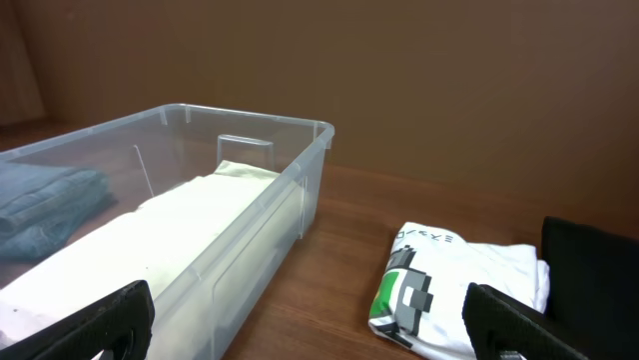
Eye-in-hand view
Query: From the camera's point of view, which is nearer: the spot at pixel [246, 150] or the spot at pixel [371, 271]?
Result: spot at pixel [371, 271]
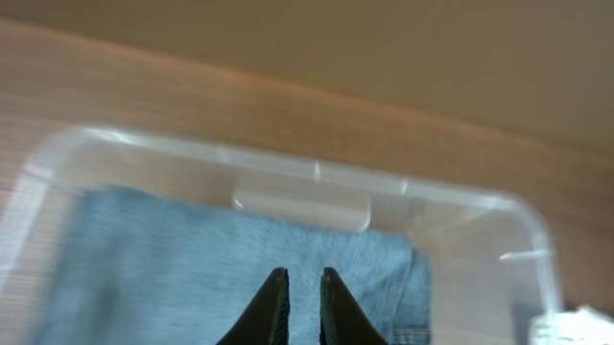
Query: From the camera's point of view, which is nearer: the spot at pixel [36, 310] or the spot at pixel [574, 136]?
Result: spot at pixel [36, 310]
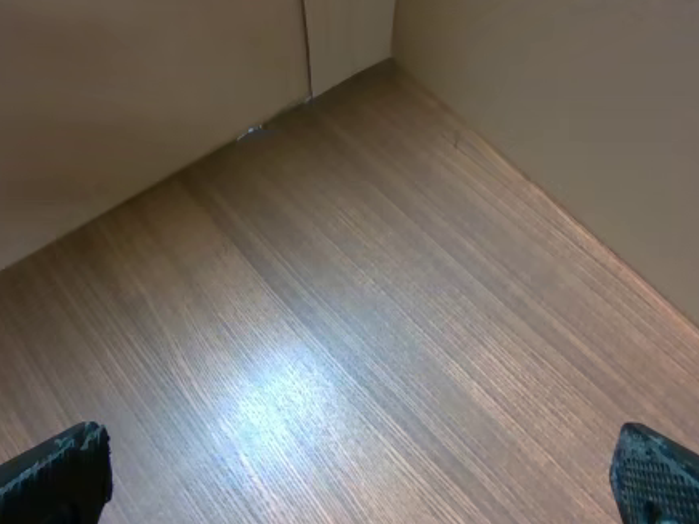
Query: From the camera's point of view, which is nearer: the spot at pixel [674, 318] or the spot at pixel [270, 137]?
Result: spot at pixel [674, 318]
